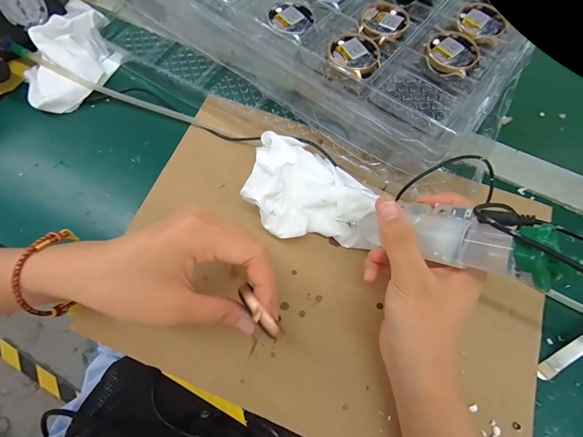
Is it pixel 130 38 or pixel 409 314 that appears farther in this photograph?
pixel 130 38

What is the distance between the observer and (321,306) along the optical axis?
24.4 cm

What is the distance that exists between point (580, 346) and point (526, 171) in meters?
0.163

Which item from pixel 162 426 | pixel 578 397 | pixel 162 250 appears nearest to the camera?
pixel 162 250

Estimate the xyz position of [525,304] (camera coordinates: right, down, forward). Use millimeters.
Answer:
(202, 74, 244)

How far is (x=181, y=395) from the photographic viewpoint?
0.327 metres

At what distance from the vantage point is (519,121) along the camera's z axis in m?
0.317

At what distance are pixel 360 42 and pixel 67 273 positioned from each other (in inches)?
11.08

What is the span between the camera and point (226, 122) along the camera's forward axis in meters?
0.305

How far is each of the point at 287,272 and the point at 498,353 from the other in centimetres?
18.7

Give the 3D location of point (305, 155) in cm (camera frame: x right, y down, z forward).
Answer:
(1.3, -5.9, 26.5)

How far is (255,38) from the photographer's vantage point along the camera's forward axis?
26.8cm

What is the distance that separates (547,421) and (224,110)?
0.399 metres

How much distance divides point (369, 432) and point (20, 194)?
38.7 cm

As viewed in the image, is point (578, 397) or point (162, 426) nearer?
point (578, 397)

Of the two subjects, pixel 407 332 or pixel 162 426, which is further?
pixel 162 426

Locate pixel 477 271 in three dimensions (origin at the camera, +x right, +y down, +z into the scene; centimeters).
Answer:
(11.8, 3.4, 18.0)

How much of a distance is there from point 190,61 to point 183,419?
40.9cm

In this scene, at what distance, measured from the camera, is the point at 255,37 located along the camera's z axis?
0.268 metres

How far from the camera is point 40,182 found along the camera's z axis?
287mm

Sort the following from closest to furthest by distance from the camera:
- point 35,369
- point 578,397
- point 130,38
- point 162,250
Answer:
point 162,250
point 578,397
point 130,38
point 35,369

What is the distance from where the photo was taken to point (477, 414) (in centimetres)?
21.8

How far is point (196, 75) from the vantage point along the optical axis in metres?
0.324
